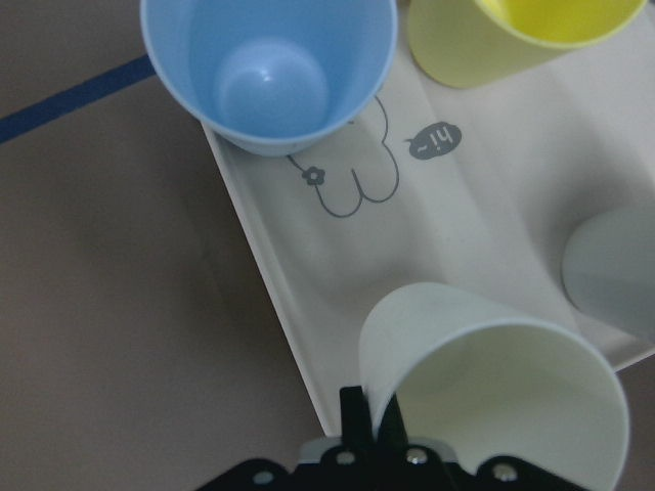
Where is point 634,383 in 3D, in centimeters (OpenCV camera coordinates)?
(16.1, 7.2, 25.1)

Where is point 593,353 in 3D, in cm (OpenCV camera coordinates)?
(8.4, 3.4, 15.1)

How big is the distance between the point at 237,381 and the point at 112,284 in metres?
0.072

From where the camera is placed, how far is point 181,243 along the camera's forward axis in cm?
21.8

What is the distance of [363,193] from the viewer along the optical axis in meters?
0.229

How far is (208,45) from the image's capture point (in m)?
0.187

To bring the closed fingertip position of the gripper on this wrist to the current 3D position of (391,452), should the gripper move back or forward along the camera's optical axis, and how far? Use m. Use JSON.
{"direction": "back", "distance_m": 0.043}

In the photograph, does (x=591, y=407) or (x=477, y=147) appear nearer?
(x=591, y=407)

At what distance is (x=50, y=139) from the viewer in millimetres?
210

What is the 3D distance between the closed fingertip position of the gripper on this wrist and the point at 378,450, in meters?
0.042

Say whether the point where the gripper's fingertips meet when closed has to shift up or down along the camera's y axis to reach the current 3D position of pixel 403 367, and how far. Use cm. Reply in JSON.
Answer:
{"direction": "up", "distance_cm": 2.3}

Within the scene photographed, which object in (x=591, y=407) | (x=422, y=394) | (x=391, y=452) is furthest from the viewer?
(x=422, y=394)

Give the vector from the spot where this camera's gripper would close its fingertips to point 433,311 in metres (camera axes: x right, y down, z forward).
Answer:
(0.024, -0.035, 0.006)

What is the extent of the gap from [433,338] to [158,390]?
13.9 cm

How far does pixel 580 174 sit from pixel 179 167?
200 millimetres

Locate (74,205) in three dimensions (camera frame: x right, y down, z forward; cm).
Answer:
(-11.4, -1.9, 21.2)

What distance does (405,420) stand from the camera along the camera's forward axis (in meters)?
0.197

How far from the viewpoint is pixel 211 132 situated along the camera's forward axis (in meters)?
0.213

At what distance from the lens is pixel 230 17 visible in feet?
0.614

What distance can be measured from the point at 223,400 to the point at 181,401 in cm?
1.9

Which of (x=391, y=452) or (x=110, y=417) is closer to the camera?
(x=391, y=452)

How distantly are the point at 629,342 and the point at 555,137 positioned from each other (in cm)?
11.2

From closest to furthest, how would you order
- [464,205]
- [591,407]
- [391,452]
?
1. [391,452]
2. [591,407]
3. [464,205]

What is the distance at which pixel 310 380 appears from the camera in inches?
8.81

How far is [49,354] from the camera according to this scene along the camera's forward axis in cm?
21.1

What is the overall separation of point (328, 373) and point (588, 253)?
0.131 m

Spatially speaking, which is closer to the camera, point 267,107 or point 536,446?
point 536,446
